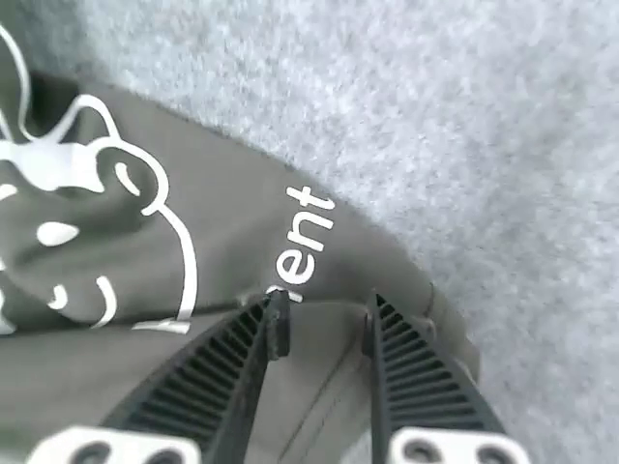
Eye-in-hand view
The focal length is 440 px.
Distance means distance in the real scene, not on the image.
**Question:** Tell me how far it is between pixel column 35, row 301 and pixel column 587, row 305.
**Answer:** It's about 21.6 cm.

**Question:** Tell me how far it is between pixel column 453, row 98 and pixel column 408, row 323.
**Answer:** It's about 10.1 cm.

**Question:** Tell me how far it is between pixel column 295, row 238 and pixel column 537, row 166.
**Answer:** It's about 10.6 cm.

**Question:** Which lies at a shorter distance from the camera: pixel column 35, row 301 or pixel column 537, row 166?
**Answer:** Should be pixel column 35, row 301.

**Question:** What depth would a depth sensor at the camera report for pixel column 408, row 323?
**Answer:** About 11.5 cm from the camera.

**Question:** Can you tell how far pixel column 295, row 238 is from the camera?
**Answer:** 15.5 cm, roughly.

